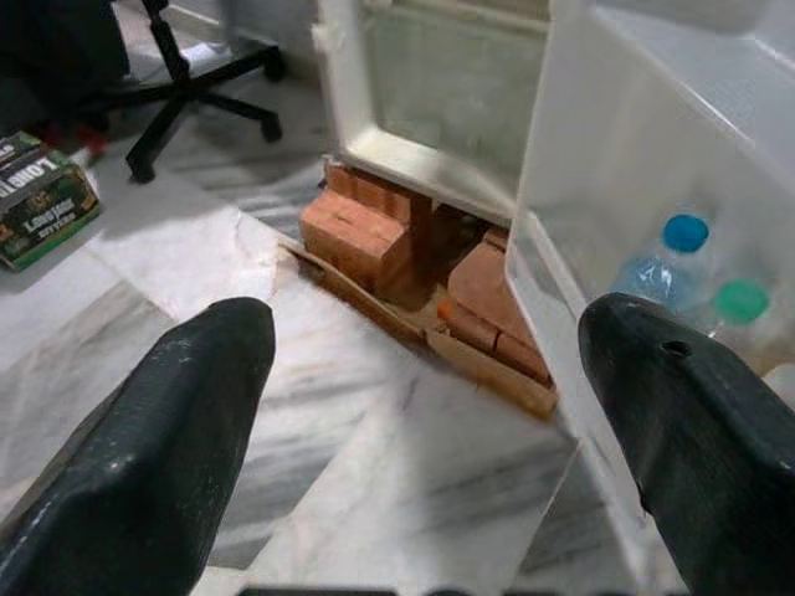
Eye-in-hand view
- Hey, could you tell me where the blue-capped bottle sits relative to the gripper camera? Give me x, y, z in cm, with the axes defined as x right, y down, z forward.
= (21.7, -1.8, 40.8)
